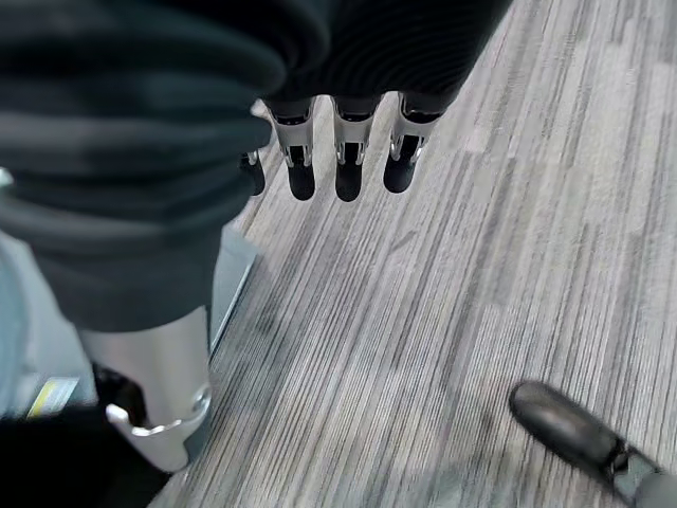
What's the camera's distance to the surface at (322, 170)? 62.1 cm
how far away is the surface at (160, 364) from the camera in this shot 7.3 cm
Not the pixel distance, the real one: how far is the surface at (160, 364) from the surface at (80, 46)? 5.9 cm
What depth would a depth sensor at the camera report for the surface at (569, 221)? 49.3 cm
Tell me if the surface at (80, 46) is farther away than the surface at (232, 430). no
